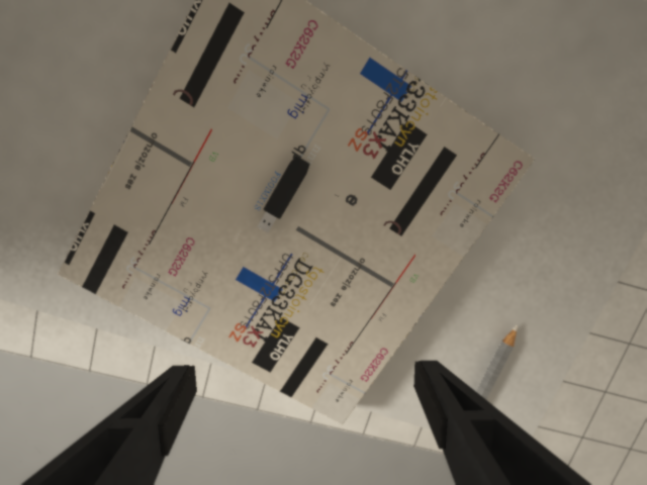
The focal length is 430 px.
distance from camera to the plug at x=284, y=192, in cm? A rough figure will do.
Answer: 27 cm.
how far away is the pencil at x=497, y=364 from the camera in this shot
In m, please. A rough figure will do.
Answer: 0.34 m.
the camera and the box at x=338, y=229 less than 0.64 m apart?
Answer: Yep.
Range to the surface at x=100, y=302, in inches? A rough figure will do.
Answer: 13 in.
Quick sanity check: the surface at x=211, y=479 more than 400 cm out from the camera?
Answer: Nope.
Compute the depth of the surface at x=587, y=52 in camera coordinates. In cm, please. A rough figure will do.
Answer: 29 cm.
